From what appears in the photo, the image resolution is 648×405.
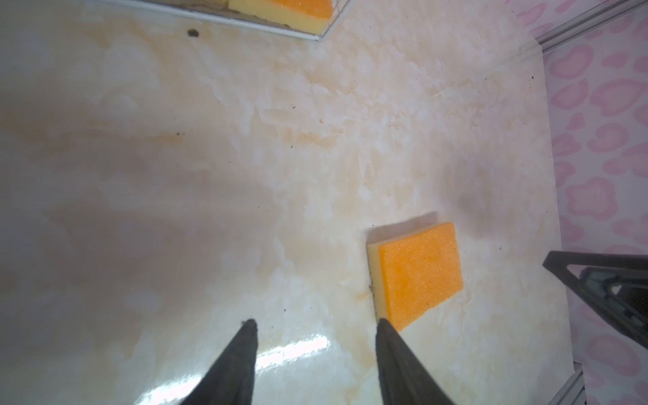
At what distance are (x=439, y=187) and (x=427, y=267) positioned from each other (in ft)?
0.336

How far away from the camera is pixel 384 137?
0.232 metres

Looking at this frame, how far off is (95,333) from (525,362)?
1.781 feet

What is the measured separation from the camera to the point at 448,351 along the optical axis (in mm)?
259

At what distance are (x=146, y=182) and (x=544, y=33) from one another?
34.36 inches

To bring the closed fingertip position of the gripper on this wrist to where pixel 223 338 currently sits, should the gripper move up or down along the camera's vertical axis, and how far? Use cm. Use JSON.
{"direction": "down", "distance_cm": 2.8}

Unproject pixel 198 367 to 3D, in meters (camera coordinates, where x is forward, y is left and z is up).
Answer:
(0.132, 0.068, -0.090)

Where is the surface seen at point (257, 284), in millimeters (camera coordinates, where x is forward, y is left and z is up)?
(153, 39, -52)

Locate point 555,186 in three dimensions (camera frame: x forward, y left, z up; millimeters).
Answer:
(518, -551, 35)

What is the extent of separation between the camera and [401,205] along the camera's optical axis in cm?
23.8

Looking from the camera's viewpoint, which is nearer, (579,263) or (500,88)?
(579,263)

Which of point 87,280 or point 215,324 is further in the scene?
point 215,324

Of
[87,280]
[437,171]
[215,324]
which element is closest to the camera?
[87,280]

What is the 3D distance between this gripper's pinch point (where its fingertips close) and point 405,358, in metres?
0.038

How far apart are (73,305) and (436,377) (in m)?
0.311

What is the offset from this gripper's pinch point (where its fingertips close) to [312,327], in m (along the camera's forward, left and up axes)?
(0.078, 0.001, -0.038)

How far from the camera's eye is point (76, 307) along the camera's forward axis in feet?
0.355

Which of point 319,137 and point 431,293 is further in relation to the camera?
point 431,293

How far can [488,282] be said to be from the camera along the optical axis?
320 mm

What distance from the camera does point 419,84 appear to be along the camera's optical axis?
10.67 inches

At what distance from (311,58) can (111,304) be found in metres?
0.207

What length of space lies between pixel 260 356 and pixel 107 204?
0.123 meters

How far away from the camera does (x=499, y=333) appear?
0.324 metres

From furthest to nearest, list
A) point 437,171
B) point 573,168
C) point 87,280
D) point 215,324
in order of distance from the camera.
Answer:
point 573,168 → point 437,171 → point 215,324 → point 87,280

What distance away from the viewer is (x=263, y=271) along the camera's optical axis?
15.6cm

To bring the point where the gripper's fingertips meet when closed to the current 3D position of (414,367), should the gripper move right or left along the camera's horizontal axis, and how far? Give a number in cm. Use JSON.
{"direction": "right", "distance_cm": 3.0}

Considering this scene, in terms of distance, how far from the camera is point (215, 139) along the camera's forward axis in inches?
5.80
